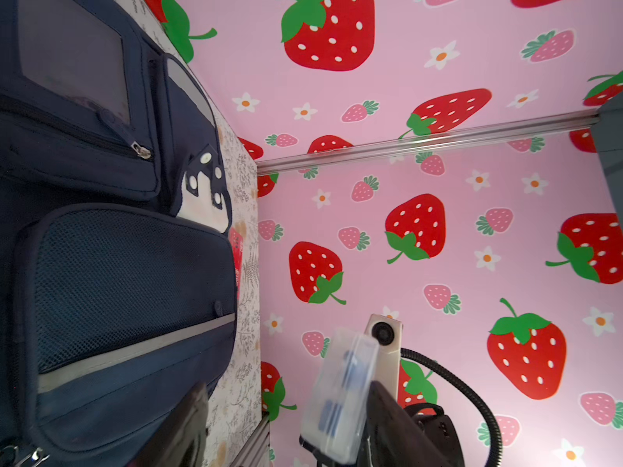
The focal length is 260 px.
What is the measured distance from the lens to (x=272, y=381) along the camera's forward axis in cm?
76.2

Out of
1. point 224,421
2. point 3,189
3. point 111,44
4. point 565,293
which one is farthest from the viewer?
point 565,293

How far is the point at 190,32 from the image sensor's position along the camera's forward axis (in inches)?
17.82

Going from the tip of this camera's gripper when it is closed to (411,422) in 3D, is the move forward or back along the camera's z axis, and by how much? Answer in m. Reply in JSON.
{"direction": "back", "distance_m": 0.018}

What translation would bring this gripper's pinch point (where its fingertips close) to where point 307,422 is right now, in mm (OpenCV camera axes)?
(7, 26, 25)

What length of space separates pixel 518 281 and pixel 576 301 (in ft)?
0.41

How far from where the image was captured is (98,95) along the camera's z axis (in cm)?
20.3

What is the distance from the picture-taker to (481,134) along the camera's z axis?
81.6 centimetres

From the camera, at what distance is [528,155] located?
802 mm

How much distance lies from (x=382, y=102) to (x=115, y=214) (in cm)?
65.3

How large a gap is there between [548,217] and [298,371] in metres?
0.79

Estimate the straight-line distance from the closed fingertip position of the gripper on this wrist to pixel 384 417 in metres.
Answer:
0.03

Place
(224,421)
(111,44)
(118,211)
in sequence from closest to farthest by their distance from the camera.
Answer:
(118,211) → (111,44) → (224,421)

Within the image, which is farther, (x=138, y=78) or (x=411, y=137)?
(x=411, y=137)

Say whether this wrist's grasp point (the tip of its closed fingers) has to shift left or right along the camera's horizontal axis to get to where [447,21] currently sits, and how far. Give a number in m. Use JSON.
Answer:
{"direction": "right", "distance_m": 0.243}

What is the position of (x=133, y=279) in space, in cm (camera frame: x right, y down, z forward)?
(-14.2, 3.4, 19.3)

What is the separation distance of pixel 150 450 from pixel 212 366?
24.1 cm

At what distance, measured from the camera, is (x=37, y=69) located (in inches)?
6.48

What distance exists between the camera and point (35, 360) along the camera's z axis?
122 mm

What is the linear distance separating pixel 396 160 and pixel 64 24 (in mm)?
801

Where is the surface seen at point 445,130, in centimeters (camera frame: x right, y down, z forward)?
(38.5, -27.7, 81.3)

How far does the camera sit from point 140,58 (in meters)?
0.25

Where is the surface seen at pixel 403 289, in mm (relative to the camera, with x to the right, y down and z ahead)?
(256, 152, 766)

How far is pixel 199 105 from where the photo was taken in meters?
0.35

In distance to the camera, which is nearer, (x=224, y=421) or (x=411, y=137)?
(x=224, y=421)

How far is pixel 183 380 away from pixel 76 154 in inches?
7.64

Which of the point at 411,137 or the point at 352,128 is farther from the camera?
the point at 411,137
